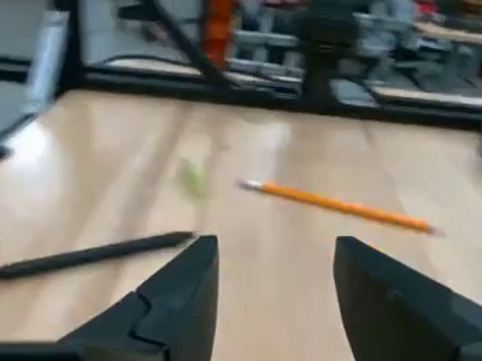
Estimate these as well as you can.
Is the orange pencil at x=360, y=210's pixel column index in the image higher than the black pen at x=33, y=266's? Yes.
If a push sent the orange pencil at x=360, y=210 sliding away from the black pen at x=33, y=266, which direction would it head from the camera's viewpoint, right or left? Right.
